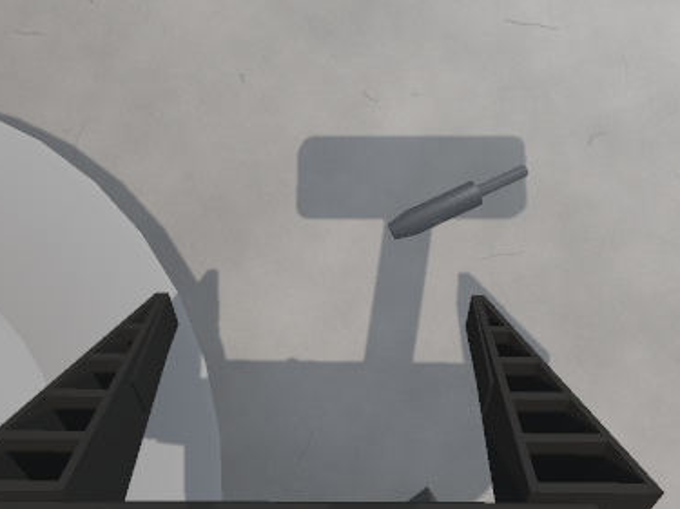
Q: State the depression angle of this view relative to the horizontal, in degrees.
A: 85°
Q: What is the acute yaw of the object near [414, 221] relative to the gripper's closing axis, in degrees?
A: 25°
